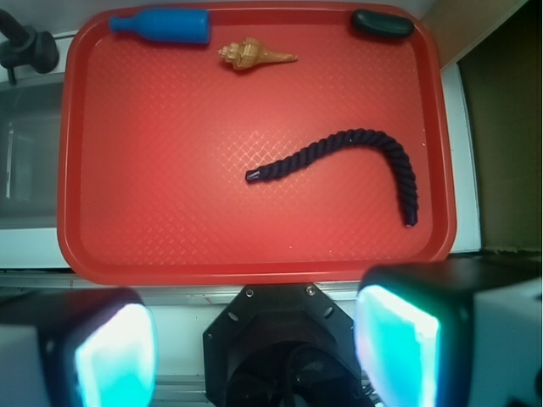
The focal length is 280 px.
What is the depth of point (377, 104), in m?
0.317
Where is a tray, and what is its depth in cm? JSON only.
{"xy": [170, 238], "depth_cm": 30.0}
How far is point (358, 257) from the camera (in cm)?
30.2
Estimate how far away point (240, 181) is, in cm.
30.6
